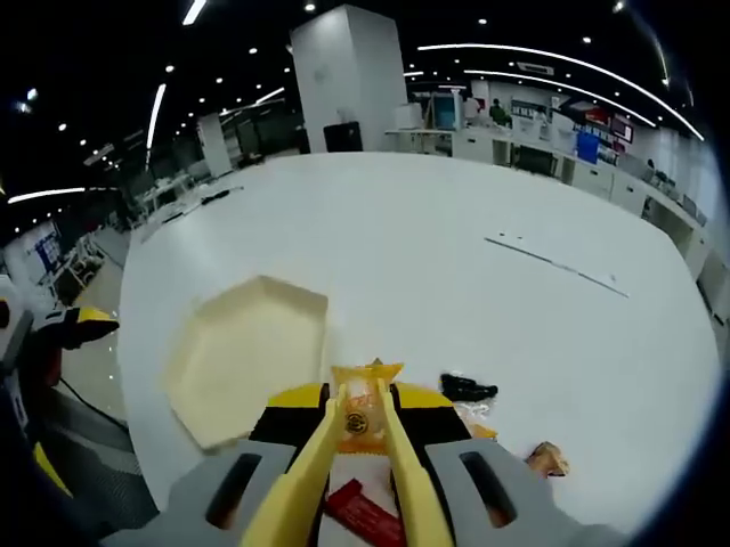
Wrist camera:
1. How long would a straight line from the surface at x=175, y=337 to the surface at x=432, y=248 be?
Around 41.7 cm, point to point.
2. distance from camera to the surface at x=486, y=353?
Around 20.8 cm.
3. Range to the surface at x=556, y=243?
I'd estimate 32.8 cm.
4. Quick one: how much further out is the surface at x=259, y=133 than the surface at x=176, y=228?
The surface at x=259, y=133 is farther by 373.7 cm.
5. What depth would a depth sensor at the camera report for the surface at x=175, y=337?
The surface at x=175, y=337 sits about 27.2 cm away.
